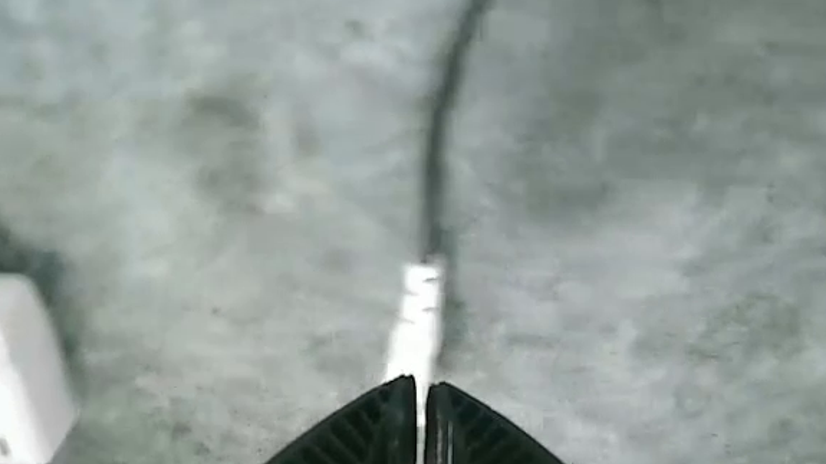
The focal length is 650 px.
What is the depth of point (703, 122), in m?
0.13
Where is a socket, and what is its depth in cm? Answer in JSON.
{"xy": [26, 388], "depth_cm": 15.1}
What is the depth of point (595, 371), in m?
0.17
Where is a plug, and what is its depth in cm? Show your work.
Position in the image: (417, 316)
Endpoints: (390, 336), (439, 346)
Size in the image = √((439 - 390)² + (346 - 336)²) = 50 px
Actual size ≈ 1.3 cm
Distance = focal length · actual size / size in the image = 650 · 1.3 / 50 = 16.9 cm
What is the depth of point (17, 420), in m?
0.15
